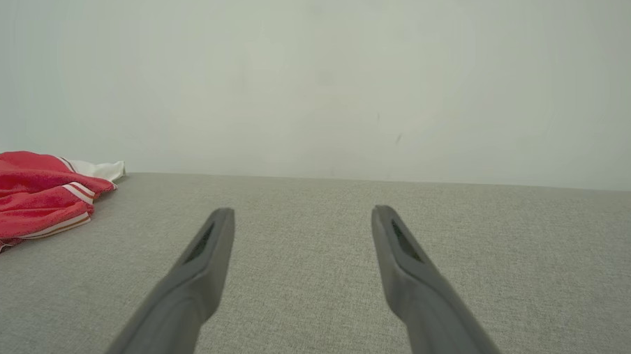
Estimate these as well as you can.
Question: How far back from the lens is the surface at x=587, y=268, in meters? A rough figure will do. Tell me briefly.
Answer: The distance from the camera to the surface at x=587, y=268 is 0.25 m.

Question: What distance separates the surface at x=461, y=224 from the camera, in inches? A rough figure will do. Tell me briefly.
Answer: Relative to the camera, the surface at x=461, y=224 sits at a depth of 13 in.

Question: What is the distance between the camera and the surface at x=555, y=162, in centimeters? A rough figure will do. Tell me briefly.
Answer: The distance between the lens and the surface at x=555, y=162 is 52 cm.

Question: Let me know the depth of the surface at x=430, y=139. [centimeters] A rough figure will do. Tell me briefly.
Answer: The z-distance from the camera to the surface at x=430, y=139 is 57 cm.

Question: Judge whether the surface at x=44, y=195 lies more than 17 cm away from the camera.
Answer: yes

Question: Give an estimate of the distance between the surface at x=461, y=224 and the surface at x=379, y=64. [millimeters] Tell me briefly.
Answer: Measured in 3D, the distance from the surface at x=461, y=224 to the surface at x=379, y=64 is 326 mm.

